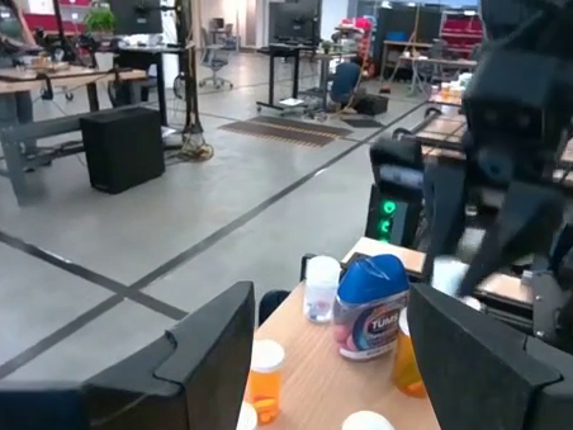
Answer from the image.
**Question:** how to center the jaws on the white cap @ x=266, y=349? left or right, up or down, how much
A: 4 centimetres to the right; 13 centimetres up
B: 4 centimetres to the left; 13 centimetres up
C: 4 centimetres to the right; 13 centimetres down
D: 4 centimetres to the left; 13 centimetres down
**Answer:** D

**Question:** Estimate the distance between the camera and the white cap @ x=266, y=349.
A: 30 centimetres
B: 101 centimetres
C: 55 centimetres
**Answer:** A

**Question:** Which one is the hand closer to, the white bottle @ x=322, y=272 or the blue bottle @ x=373, y=289?
A: the blue bottle
B: the white bottle
**Answer:** A

